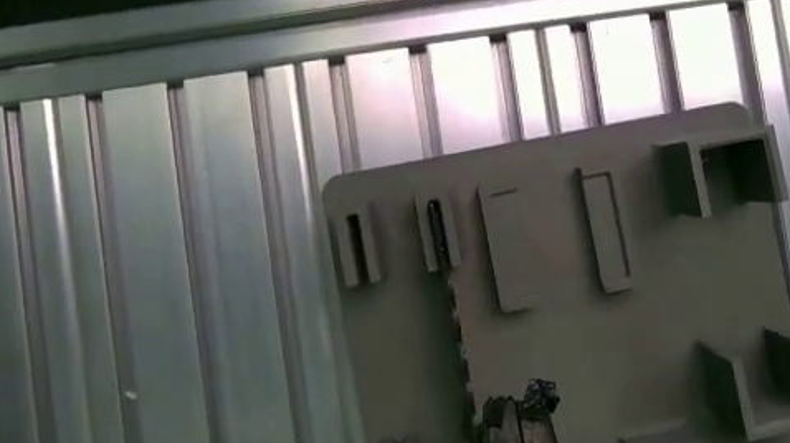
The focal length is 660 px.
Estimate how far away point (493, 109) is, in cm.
31.7
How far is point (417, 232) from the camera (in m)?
0.306
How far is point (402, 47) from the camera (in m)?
0.319
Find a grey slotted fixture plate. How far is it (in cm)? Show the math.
Location: (609, 255)
Opposite edges: (359, 385), (788, 305)
Size in pixels = √((788 - 359)² + (385 - 305)²) = 436 px
Real size ≈ 20.5 cm
Depth = focal length · real size / size in pixels = 660 · 20.5 / 436 = 31.0 cm
